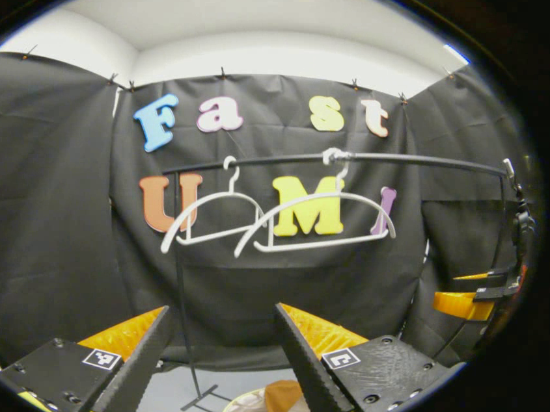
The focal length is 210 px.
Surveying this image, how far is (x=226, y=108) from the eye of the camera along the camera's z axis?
0.837 metres

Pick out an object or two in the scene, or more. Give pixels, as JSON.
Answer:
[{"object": "black rail", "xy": [395, 158]}, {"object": "round white laundry hamper", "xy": [232, 411]}, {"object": "orange-brown garment", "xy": [272, 411]}]

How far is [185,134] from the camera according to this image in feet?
2.662

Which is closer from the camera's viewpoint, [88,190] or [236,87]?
[88,190]

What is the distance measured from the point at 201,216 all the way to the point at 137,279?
0.484 meters

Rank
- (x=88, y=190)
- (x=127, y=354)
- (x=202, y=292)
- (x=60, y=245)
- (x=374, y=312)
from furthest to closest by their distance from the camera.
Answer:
(x=374, y=312)
(x=202, y=292)
(x=88, y=190)
(x=60, y=245)
(x=127, y=354)

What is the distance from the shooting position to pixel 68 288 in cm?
43.4

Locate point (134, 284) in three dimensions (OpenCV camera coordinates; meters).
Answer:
(-0.649, 0.423, 0.767)

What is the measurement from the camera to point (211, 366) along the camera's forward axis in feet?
2.800

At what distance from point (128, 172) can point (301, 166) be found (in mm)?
762

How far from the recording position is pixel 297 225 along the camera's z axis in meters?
0.868

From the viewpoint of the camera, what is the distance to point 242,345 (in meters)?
0.873

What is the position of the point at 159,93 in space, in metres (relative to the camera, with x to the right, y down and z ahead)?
(-0.520, -0.650, 0.781)

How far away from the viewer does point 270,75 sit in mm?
851

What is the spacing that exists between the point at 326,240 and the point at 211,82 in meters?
0.995

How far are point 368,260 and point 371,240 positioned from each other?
0.114m

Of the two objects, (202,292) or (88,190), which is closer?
(88,190)

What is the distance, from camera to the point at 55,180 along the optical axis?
430 millimetres
